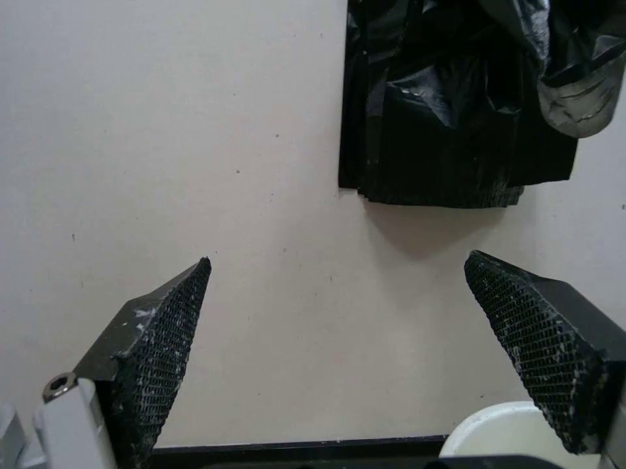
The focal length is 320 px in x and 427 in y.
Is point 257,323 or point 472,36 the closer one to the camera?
point 472,36

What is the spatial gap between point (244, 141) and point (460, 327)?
0.439m

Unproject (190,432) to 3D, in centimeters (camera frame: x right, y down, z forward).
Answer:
(-21.7, 26.3, 56.1)

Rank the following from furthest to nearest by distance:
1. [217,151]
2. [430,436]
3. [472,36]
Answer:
[430,436] → [217,151] → [472,36]

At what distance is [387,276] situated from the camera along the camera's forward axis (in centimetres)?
53.4

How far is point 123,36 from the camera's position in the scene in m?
0.449

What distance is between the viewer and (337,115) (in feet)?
1.584

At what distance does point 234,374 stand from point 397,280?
1.000 ft

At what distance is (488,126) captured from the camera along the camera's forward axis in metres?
0.400

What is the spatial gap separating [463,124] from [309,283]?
0.287 m

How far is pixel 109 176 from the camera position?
1.574 ft

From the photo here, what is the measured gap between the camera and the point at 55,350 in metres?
0.521

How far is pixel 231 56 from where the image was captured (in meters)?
0.462

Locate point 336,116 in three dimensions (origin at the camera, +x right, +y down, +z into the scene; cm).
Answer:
(3.6, -13.7, 48.3)

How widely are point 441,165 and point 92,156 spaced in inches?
19.93

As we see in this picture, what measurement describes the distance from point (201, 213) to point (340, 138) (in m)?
0.235

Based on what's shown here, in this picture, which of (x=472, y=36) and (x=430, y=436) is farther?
(x=430, y=436)

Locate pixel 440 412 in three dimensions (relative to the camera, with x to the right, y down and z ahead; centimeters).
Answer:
(24.0, 24.7, 59.1)

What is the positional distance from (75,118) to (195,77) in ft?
0.600

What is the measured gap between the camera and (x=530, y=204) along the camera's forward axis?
531 mm

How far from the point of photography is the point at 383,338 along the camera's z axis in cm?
55.4

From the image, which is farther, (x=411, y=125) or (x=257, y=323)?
(x=257, y=323)

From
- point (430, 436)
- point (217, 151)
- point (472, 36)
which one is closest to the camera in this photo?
point (472, 36)
